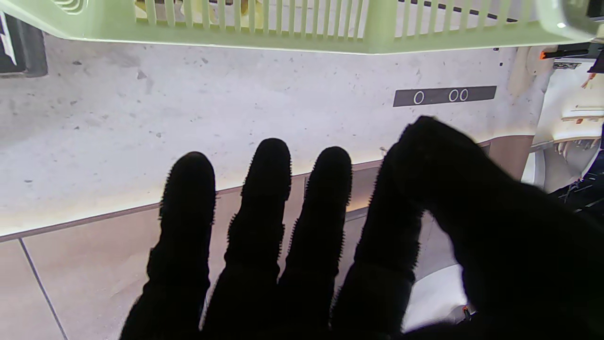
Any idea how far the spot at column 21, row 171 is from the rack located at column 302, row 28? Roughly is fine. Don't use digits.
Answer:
forty-two centimetres
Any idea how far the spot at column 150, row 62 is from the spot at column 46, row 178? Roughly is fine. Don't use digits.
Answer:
twenty centimetres
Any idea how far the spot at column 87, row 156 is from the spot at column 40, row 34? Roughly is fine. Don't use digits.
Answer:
fifteen centimetres
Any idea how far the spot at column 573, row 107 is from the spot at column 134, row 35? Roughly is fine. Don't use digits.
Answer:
two hundred ninety-nine centimetres
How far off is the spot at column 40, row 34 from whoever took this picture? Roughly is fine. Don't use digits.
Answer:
thirty centimetres
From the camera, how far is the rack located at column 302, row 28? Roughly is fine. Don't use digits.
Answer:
thirty-nine centimetres
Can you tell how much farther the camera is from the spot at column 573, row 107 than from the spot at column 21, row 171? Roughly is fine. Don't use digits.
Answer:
one hundred sixty-nine centimetres
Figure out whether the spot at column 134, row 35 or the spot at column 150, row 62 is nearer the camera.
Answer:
the spot at column 134, row 35
